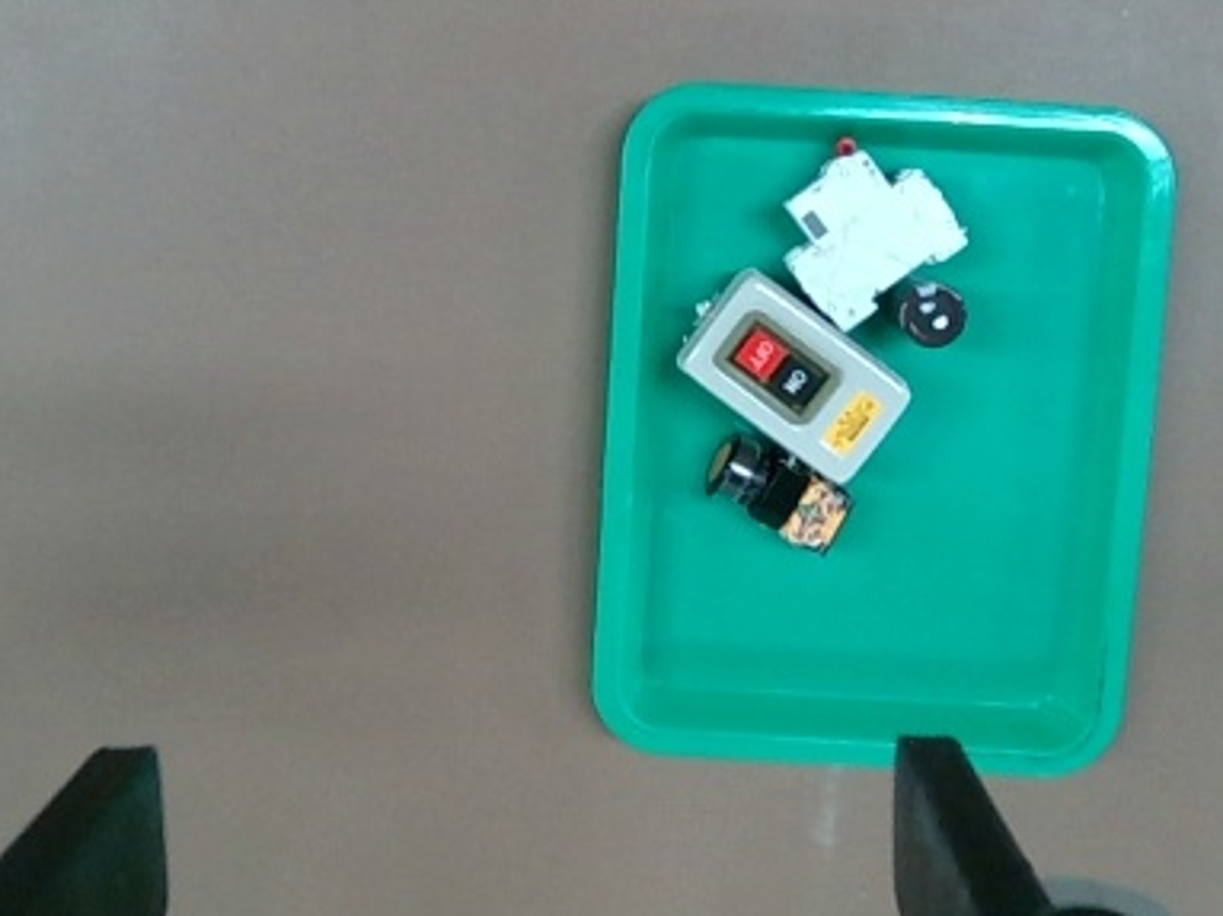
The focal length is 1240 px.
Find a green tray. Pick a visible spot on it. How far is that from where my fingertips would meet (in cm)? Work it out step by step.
Where the fingertips would meet: at (535, 765), depth ~ 16.4 cm
Green tray: at (969, 611), depth ~ 63.3 cm
Forward = object depth - fingertip depth = 63.3 - 16.4 = 46.9 cm
Right of the fingertips ~ 19.3 cm
Down from the fingertips ~ 9.9 cm
Distance = sqrt(forward**2 + right**2 + down**2) = sqrt(46.9**2 + 19.3**2 + 9.9**2) = 51.7 cm
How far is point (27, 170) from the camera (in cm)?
62.4
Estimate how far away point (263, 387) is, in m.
0.632
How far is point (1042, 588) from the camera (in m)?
0.631
